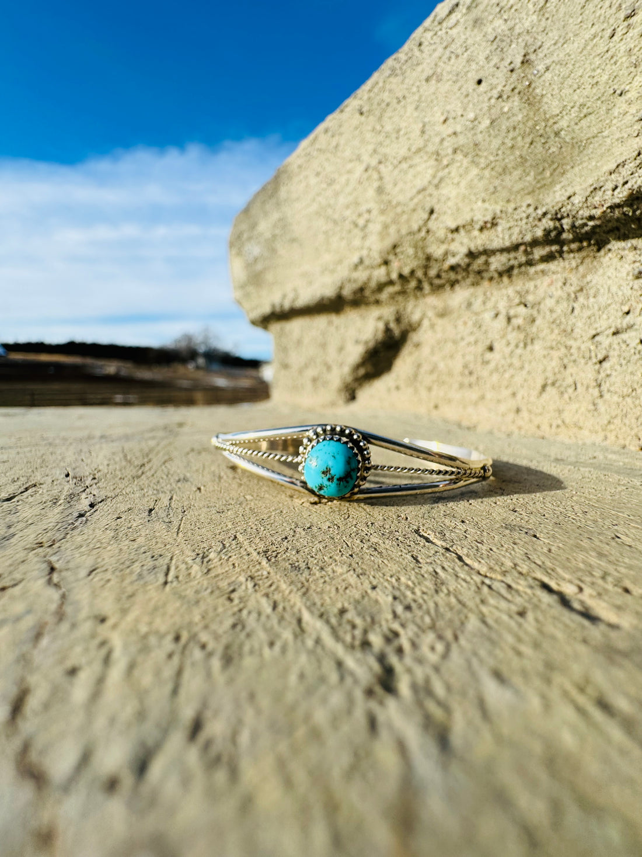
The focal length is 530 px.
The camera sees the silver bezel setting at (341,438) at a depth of 10.6 cm.
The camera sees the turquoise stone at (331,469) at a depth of 10.1 cm.
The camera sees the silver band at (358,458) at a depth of 10.3 cm.
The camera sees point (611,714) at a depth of 5.1 cm.
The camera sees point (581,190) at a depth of 12.3 cm.
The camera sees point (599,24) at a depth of 11.3 cm.
